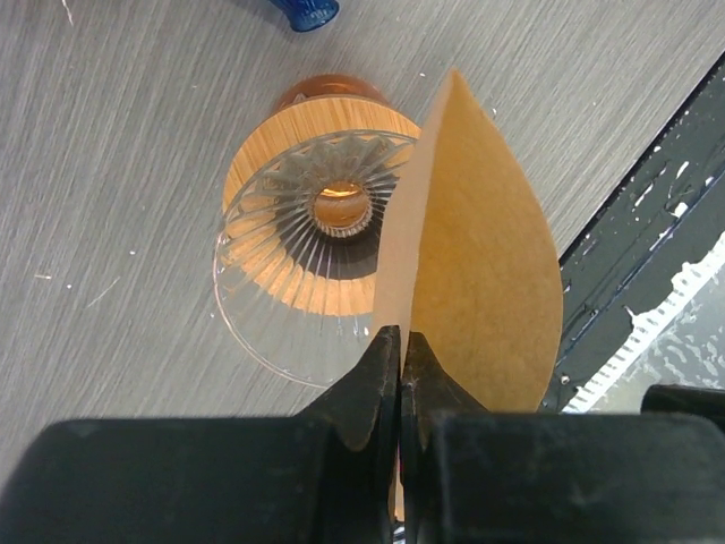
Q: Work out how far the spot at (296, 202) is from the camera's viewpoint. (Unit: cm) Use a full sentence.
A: The spot at (296, 202) sits 21.0cm from the camera.
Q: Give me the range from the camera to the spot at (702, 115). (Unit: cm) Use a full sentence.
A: The spot at (702, 115) lies at roughly 33.8cm from the camera.
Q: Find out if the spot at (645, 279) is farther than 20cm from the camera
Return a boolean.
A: True
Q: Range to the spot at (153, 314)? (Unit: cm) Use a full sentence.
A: The camera is separated from the spot at (153, 314) by 39.4cm.
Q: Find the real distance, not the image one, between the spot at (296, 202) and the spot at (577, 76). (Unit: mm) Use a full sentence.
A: The estimated distance from the spot at (577, 76) to the spot at (296, 202) is 235mm.
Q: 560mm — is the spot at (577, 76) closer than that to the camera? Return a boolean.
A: True
